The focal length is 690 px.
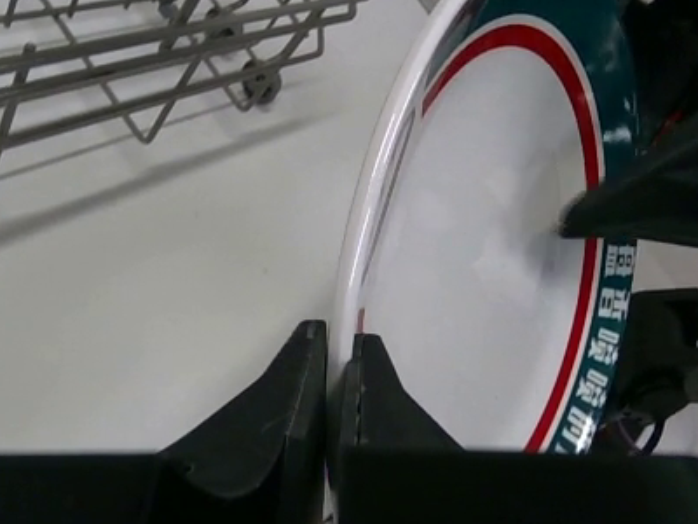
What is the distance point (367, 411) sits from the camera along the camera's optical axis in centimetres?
9.5

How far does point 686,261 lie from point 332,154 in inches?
17.80

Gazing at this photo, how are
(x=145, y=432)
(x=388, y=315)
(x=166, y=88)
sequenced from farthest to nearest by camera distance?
(x=166, y=88), (x=145, y=432), (x=388, y=315)

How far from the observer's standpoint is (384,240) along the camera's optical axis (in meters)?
0.177

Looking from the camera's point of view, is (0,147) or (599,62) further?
(0,147)

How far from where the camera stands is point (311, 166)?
0.563 metres

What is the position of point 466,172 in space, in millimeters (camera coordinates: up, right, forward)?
(27, 35, 205)

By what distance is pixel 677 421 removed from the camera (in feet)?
2.210

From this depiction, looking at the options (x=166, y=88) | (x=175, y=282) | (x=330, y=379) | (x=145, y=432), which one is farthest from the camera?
(x=166, y=88)

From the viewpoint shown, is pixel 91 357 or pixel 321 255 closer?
pixel 91 357

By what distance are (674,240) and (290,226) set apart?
33.0cm

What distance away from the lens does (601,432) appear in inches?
21.62

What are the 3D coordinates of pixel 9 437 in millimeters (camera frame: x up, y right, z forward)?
(-89, -172, 349)

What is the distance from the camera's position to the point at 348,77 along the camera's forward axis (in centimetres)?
64.4

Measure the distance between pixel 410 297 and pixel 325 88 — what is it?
0.458 metres

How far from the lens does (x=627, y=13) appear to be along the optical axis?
262mm

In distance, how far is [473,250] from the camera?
0.219 metres

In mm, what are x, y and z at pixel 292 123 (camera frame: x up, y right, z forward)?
(116, -47, 575)

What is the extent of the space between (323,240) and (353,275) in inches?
16.16

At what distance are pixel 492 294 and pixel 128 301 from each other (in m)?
0.260

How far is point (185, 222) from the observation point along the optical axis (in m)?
0.471

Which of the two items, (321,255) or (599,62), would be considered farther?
(321,255)

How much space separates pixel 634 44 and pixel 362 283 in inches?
7.69
